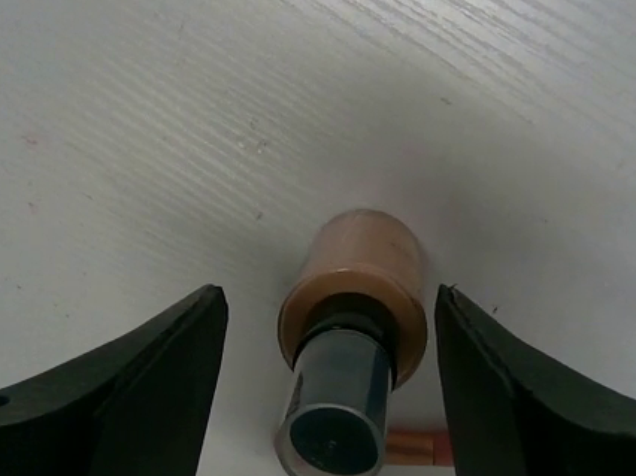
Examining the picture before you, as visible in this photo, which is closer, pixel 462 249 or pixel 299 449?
pixel 299 449

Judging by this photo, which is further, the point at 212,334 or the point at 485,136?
the point at 485,136

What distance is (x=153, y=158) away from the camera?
0.619ft

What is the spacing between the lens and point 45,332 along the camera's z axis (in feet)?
0.70

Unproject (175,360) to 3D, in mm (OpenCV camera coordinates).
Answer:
(-26, 23, 109)

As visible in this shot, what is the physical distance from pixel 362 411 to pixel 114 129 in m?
0.13

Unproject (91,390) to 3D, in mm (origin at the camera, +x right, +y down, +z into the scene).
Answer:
(-31, 21, 83)

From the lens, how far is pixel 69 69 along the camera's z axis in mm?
184

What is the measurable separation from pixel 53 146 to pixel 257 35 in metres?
0.08

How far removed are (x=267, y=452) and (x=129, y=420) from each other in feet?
0.46

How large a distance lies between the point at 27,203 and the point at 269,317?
0.09 m

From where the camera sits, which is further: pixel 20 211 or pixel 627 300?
pixel 20 211

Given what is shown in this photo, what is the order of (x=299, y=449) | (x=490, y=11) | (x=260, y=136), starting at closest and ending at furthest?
(x=299, y=449) < (x=490, y=11) < (x=260, y=136)

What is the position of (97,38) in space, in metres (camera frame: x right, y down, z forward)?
(-0.066, -0.060, 0.180)

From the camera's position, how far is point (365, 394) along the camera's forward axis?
104 mm

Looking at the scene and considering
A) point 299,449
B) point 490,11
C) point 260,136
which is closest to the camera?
point 299,449

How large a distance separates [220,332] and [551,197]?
0.346 ft

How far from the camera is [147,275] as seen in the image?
201 millimetres

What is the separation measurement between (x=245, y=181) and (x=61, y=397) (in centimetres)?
11.4

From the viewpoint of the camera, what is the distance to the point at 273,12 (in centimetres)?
17.0

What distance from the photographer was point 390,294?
0.437ft

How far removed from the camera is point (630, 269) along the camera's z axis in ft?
0.58

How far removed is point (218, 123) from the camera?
18.2cm
